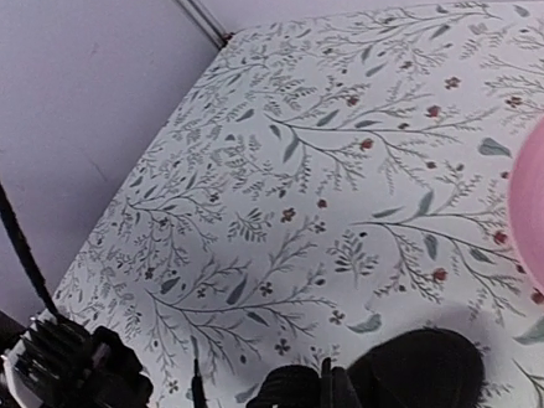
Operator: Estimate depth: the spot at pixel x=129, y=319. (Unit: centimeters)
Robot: 48.9 centimeters
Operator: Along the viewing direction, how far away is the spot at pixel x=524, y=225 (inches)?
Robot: 9.9 inches
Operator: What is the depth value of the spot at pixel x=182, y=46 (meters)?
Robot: 0.792 meters
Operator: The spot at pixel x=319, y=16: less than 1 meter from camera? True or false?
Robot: true
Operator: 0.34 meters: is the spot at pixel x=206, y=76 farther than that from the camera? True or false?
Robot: true
